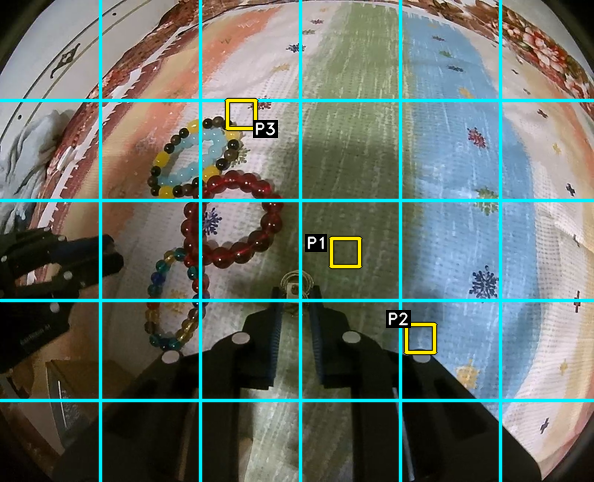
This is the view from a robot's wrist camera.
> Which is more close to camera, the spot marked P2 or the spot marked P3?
The spot marked P2
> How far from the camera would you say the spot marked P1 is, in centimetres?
About 12.8 centimetres
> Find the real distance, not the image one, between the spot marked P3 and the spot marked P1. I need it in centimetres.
About 15.0 centimetres
